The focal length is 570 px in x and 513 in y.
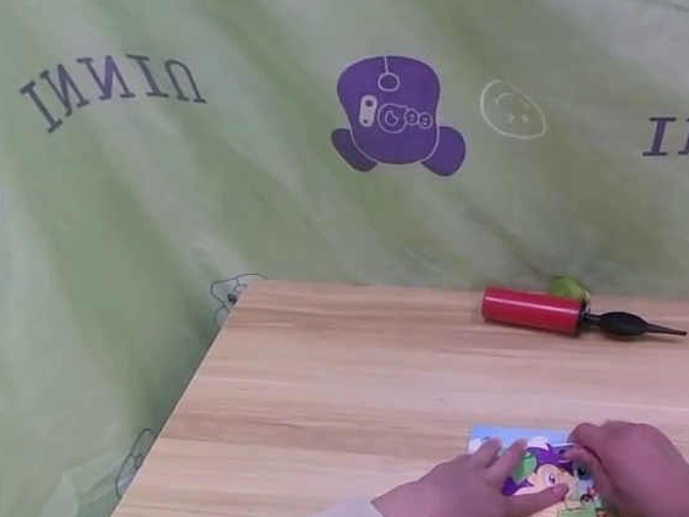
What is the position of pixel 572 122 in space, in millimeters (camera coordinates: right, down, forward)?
(211, -142, 515)

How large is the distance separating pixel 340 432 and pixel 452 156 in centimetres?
34.7

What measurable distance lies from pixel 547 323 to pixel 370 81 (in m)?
0.359

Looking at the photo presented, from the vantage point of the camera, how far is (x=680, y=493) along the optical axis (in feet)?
1.275

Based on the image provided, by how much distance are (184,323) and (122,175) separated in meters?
0.220

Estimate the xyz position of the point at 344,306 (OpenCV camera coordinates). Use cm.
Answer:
(0.2, 7.0, 77.3)

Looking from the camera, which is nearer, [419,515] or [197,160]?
[419,515]

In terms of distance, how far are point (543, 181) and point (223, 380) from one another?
0.450 metres

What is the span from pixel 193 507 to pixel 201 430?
10.0 cm

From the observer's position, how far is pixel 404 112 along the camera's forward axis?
574 millimetres

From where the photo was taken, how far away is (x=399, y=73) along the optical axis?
1.818 ft

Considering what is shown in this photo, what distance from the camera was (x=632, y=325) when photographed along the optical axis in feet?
2.042

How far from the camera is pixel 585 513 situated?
0.476 metres

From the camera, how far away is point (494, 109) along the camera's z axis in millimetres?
556

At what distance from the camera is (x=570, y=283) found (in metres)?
0.678

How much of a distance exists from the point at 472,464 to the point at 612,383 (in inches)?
8.21

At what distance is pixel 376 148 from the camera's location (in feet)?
1.982

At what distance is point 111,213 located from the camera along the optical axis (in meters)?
0.672

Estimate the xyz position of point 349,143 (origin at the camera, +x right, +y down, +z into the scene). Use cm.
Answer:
(0.8, -12.9, 61.2)

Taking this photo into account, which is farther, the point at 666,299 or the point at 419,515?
the point at 666,299
